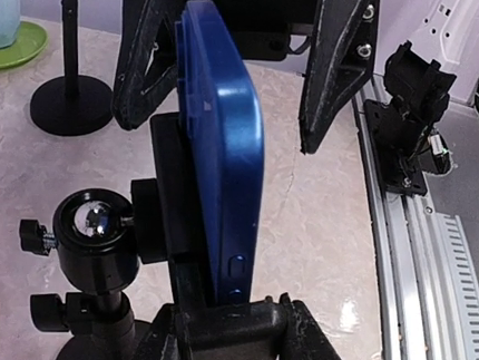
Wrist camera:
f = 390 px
Input: in my own camera frame should I move up or down so I'm pointing straight at the blue-edged phone
Answer in a sentence.
Output: In my own camera frame, to point at the blue-edged phone I have to go up.
